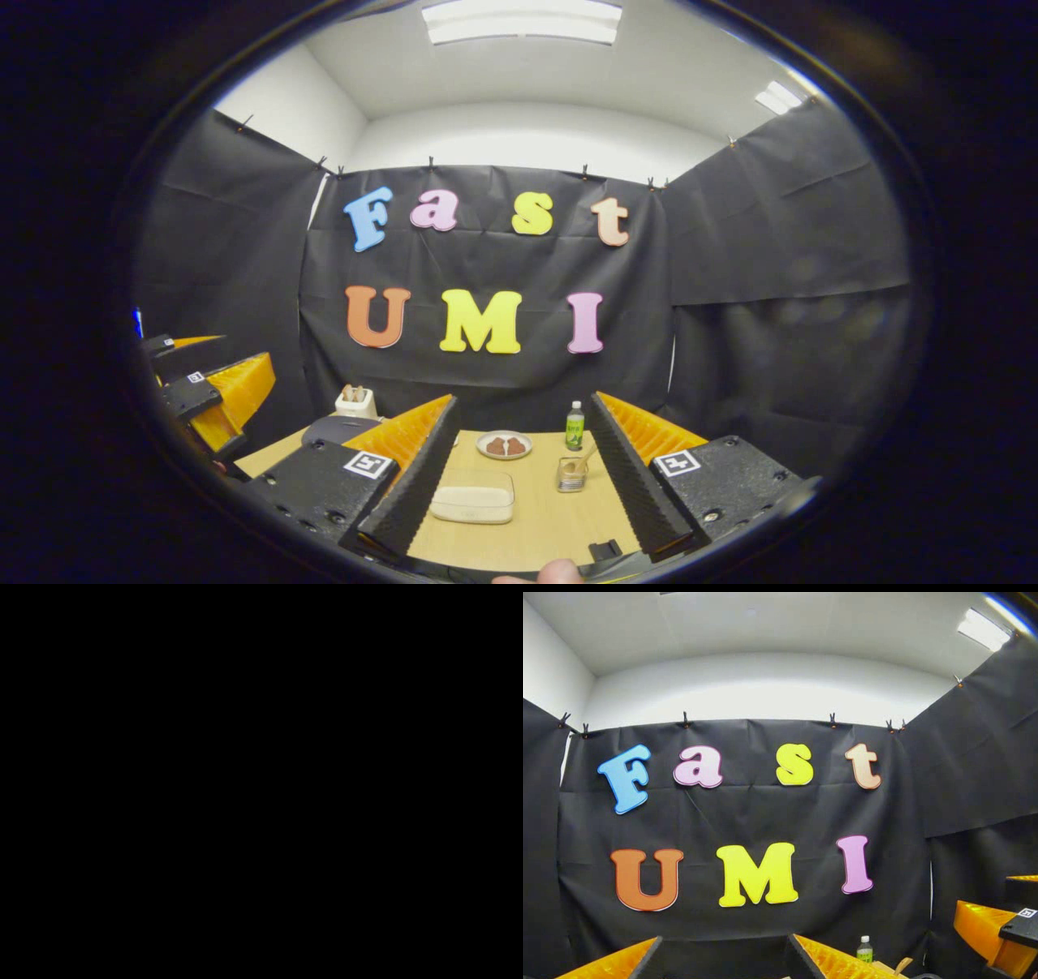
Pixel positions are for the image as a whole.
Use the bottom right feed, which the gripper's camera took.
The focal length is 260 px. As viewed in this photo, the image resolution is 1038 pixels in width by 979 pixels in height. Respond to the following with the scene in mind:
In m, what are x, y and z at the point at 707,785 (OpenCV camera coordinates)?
(-0.319, -0.004, 1.104)

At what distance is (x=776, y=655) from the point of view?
2.382 meters

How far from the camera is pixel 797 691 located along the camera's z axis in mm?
2149

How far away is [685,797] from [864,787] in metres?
0.843

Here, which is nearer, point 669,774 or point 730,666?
point 669,774

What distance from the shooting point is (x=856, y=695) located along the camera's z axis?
7.249 feet

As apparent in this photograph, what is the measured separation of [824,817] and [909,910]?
621mm

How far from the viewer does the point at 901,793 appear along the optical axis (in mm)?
1220

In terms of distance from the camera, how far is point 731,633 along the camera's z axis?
2.082 metres

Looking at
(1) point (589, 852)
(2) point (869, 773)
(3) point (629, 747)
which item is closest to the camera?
(1) point (589, 852)

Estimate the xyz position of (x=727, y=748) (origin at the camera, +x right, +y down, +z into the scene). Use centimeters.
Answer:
(-24.5, -20.1, 120.4)

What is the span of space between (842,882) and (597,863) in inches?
41.96

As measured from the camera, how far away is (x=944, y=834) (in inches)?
42.55

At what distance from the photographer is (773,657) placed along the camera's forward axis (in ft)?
7.715

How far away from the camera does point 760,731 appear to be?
1284mm

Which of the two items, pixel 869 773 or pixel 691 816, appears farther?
pixel 869 773

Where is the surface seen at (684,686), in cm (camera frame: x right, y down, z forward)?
(-76.1, -99.3, 196.4)

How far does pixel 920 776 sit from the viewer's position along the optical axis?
126.2 cm

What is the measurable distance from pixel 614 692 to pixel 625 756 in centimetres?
125.9

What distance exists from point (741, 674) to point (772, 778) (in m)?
1.503

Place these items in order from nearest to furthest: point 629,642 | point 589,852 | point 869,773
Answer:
point 589,852, point 869,773, point 629,642

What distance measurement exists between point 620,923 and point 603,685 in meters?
2.254

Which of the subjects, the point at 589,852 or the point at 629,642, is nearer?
the point at 589,852
